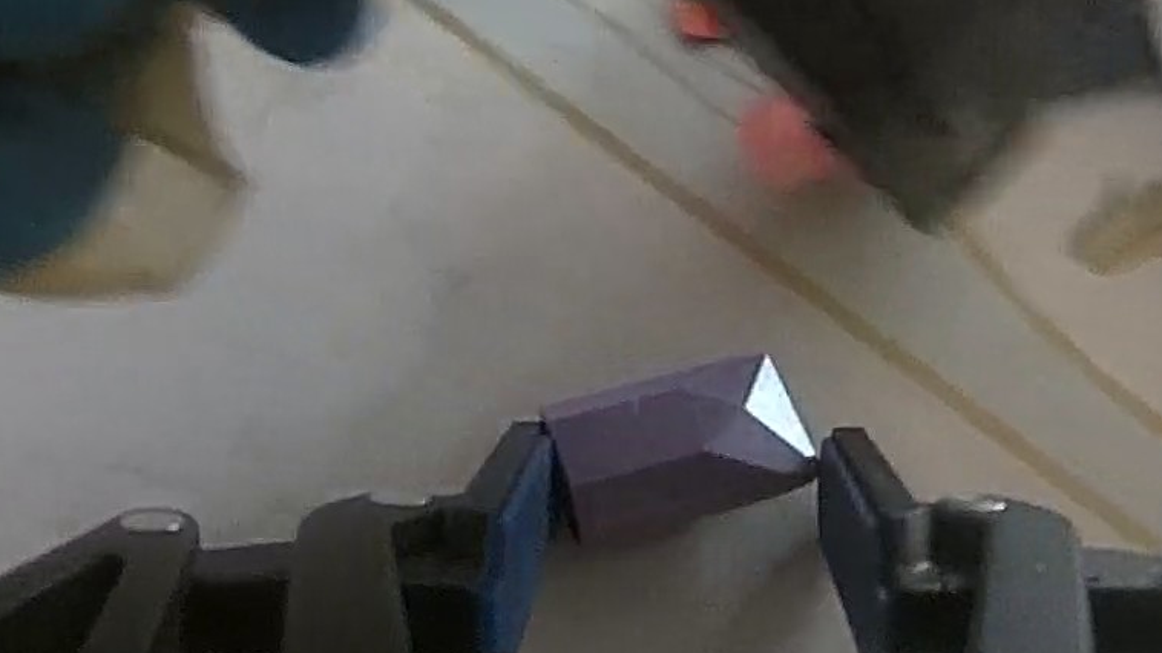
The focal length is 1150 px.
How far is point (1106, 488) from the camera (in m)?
0.182
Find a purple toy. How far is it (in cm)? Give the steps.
Pixel: (661, 451)
Edge pixels: (660, 374), (699, 517)
Size in the image = sqrt((699 - 660)**2 + (517 - 374)**2) = 148 px
Physical size ~ 1.9 cm
Depth = focal length * physical size / size in the image = 1150 * 1.9 / 148 = 14.8 cm
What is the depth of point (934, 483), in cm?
18.2
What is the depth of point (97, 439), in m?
0.180
